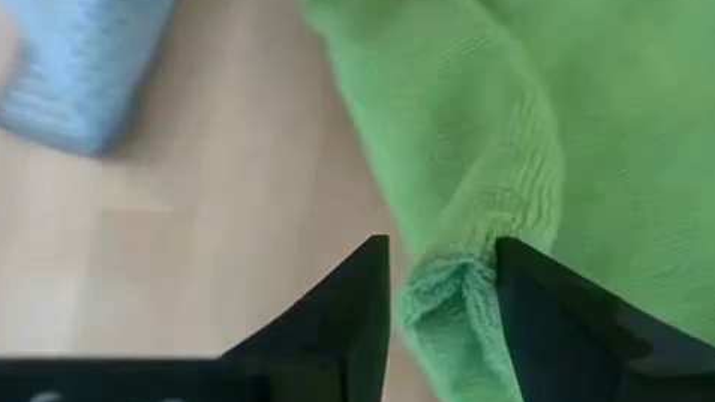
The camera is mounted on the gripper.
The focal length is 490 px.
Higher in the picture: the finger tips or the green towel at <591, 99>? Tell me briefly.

In the picture, the green towel at <591, 99> appears higher than the finger tips.

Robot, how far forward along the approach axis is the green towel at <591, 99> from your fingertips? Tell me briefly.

Something like 6.7 cm.

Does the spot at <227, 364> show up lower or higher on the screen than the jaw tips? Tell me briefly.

In the image, the spot at <227, 364> appears lower than the jaw tips.

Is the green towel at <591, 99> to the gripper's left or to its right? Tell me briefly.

My answer: right.

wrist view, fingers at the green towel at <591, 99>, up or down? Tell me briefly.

Move the hand up.

